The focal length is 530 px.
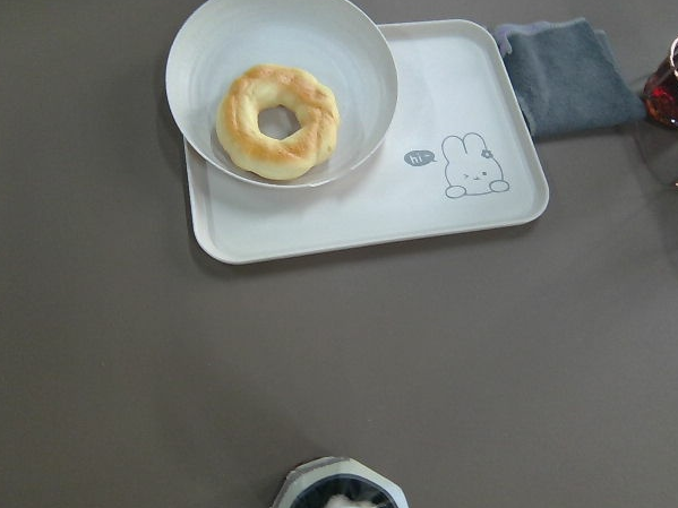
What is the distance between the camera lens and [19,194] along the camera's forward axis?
0.423 metres

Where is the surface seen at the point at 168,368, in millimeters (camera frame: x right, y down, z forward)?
(-126, 85, 387)

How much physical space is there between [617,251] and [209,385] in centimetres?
36.1

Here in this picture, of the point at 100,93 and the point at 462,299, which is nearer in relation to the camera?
the point at 462,299

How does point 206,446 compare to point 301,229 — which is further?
point 301,229

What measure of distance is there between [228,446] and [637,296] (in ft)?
1.168

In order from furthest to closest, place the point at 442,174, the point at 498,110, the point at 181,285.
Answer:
1. the point at 498,110
2. the point at 442,174
3. the point at 181,285

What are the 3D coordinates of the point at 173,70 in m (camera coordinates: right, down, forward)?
(-0.140, -0.155, 0.445)

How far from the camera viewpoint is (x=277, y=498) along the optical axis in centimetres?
35.8

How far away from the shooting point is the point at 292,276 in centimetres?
42.3

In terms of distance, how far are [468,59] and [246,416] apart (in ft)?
1.281

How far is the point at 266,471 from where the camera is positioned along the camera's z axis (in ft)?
1.213

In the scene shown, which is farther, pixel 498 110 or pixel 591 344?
pixel 498 110

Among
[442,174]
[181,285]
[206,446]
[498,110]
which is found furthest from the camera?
[498,110]

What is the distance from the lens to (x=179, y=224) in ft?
1.404

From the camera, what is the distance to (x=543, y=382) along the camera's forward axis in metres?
0.414

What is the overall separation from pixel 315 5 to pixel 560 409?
1.333 feet

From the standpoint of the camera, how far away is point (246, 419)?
381 millimetres

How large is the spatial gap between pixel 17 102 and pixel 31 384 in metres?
0.245

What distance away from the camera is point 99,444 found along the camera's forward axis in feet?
1.194

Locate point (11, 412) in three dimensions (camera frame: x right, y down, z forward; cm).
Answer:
(-23.0, 11.2, 36.5)

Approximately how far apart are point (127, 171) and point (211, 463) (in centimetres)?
24.5

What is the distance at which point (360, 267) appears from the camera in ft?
1.419
